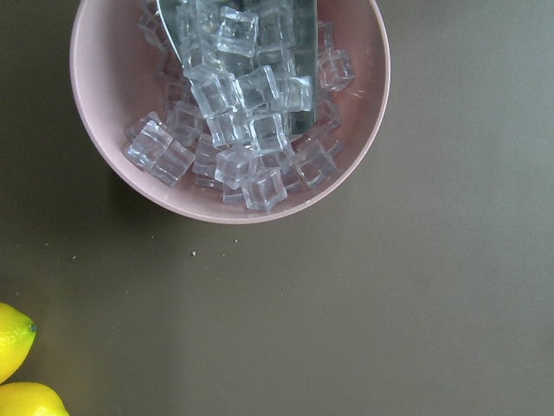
What's the spatial distance between the spot at pixel (281, 308) and the spot at pixel (144, 341)?
A: 12.1 cm
B: 17.0 cm
A
Estimate depth: the spot at pixel (271, 355).
A: 35.2 cm
B: 151.7 cm
C: 57.3 cm
D: 93.3 cm
A
How far from the camera would you say the spot at pixel (456, 367) is?
A: 18.0 cm
B: 36.9 cm
C: 8.8 cm
B
What's the length of the vector from the spot at pixel (271, 355) to the spot at pixel (456, 367)?
A: 33.7 cm
B: 17.2 cm
B
Report the point-to-point distance between the spot at pixel (55, 253) and the spot at pixel (112, 279).
A: 3.6 cm
B: 5.1 cm
B
